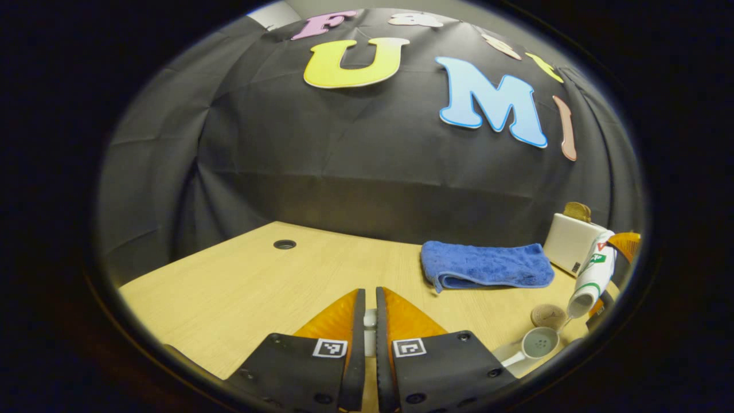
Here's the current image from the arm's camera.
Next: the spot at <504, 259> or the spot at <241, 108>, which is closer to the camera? the spot at <504, 259>
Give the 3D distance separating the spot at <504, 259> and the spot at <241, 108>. approx. 1.053 m
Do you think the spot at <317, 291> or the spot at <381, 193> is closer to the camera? the spot at <317, 291>
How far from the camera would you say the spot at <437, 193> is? approx. 0.493 m
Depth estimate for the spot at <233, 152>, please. approx. 0.549 m
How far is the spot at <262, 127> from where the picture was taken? approx. 0.513 m
